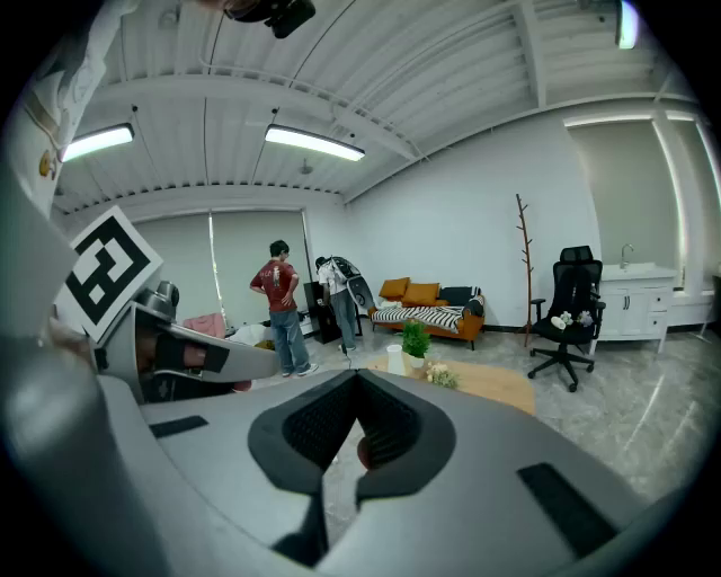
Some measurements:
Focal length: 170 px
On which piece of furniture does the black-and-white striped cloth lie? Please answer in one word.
Sofa
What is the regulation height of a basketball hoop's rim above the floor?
10 feet (about 3.05 metres)
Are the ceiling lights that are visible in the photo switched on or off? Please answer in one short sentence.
The ceiling lights are switched on.
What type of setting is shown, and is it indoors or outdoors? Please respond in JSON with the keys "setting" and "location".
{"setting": "room", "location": "indoors"}
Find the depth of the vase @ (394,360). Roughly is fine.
It's 0.8m away.
